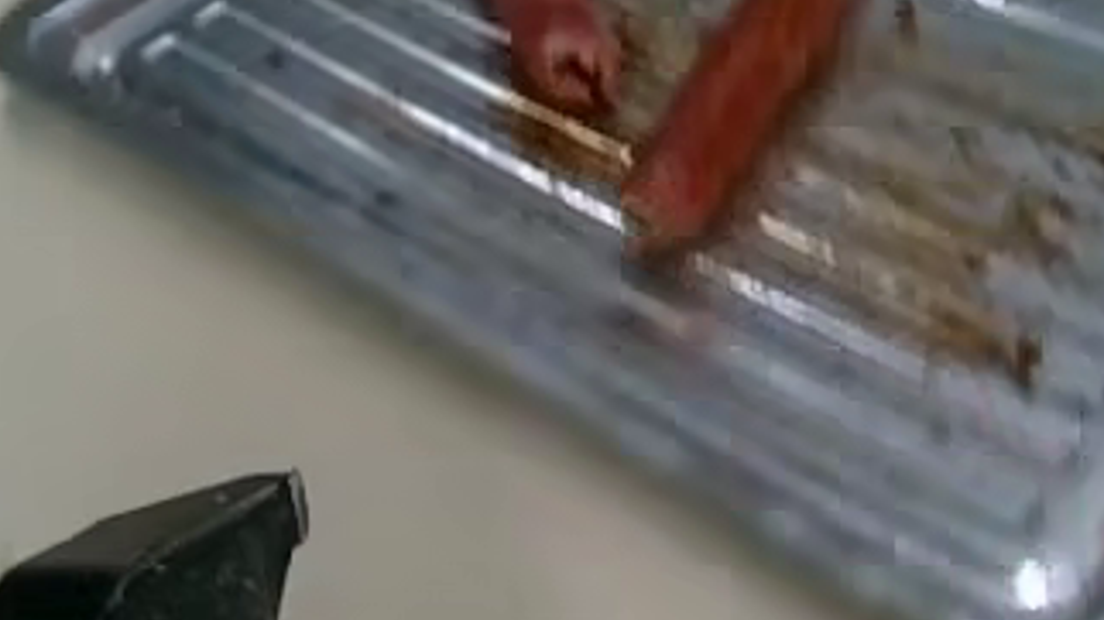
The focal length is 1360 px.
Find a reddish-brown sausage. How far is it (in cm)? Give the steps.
Pixel: (780, 32)
Edge pixels: (705, 49), (789, 102)
Size in the image = √((789 − 705)² + (102 − 49)²) = 99 px
Real size ≈ 1.7 cm
Distance = focal length × real size ÷ size in the image = 1360 × 1.7 ÷ 99 = 23.4 cm
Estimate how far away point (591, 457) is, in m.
0.20
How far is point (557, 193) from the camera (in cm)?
23.1
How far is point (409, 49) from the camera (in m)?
0.26
